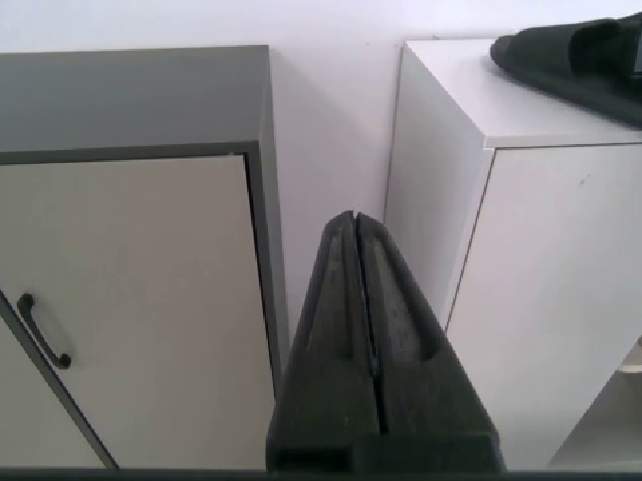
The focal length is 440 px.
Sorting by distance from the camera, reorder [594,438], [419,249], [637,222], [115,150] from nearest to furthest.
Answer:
[115,150] → [637,222] → [419,249] → [594,438]

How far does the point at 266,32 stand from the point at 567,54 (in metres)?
0.317

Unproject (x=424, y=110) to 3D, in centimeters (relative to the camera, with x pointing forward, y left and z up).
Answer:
(46.8, -10.8, 13.7)

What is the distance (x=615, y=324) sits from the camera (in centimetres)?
48.2

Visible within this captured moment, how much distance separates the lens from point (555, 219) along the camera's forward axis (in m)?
0.373

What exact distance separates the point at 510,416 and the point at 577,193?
370 millimetres

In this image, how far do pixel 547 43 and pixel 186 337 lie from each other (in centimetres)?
42.2

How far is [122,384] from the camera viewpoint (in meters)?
0.476

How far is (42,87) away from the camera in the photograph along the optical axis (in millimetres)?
410

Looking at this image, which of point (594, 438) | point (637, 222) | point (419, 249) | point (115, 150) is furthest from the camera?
point (594, 438)

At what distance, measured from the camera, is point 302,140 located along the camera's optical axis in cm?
60.9

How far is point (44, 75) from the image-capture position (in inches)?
17.12

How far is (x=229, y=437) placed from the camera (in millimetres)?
563

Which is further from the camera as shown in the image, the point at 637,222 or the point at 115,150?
the point at 637,222

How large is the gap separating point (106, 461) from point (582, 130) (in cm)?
67.0

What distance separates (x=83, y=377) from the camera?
1.532 feet

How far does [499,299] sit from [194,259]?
0.290 metres

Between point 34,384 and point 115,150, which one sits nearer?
point 115,150

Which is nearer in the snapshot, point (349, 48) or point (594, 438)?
point (349, 48)

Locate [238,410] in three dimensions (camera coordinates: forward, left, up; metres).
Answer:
(0.519, 0.098, -0.202)

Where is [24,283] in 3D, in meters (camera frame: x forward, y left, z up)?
(0.380, 0.257, -0.038)

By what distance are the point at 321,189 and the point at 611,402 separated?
67.2cm

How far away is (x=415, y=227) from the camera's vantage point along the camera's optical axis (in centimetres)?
52.5
